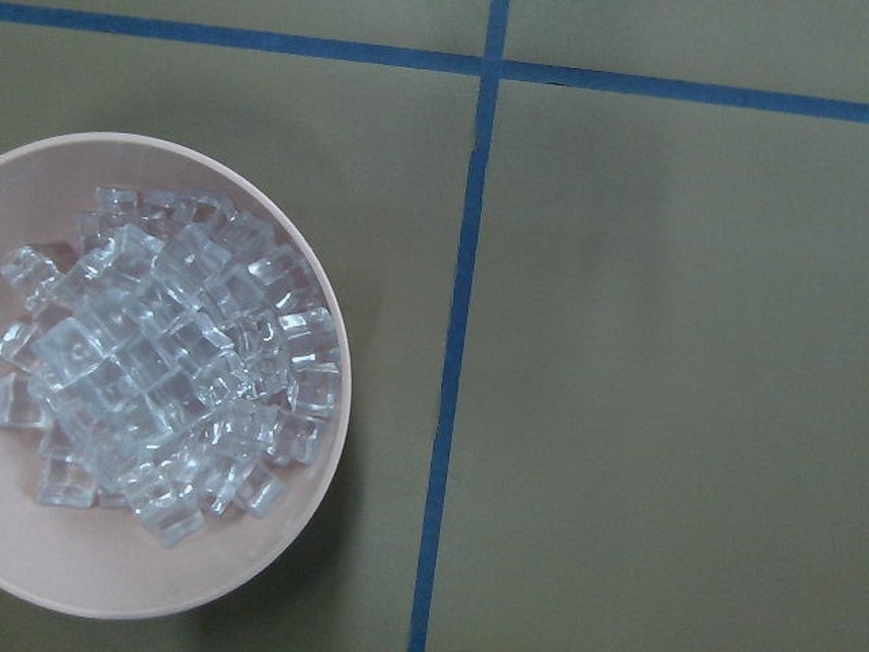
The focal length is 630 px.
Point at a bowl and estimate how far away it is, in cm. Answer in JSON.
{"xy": [83, 563], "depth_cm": 29.5}
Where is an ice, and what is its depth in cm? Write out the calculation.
Position in the image: (68, 485)
Opposite edges: (42, 480), (95, 486)
Size in pixels = √((95 - 42)² + (486 - 480)²) = 53 px
Physical size ≈ 2.5 cm
Depth = focal length × physical size / size in pixels = 630 × 2.5 / 53 = 29.7 cm
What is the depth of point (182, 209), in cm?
29.9
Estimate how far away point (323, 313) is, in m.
0.296
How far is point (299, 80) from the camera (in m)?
0.345
